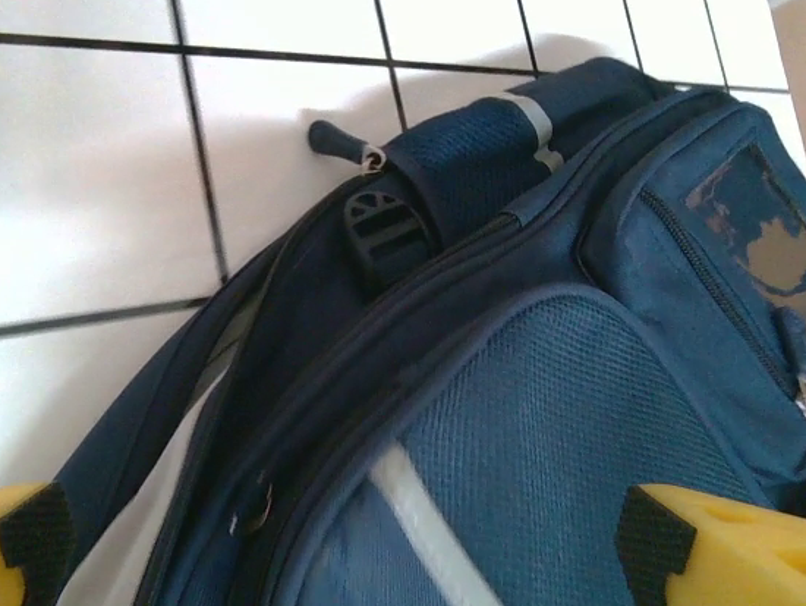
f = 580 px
What's the forward offset of the backpack at (386, 448) from the fingertips along the tool axis?
3.2 cm
To grab the buckle at (389, 238), do I steer left or right?
Right
Is the gripper lined up with the backpack at (386, 448) to within 3 cm?
Yes
Say the depth of the buckle at (389, 238).
20.6 cm
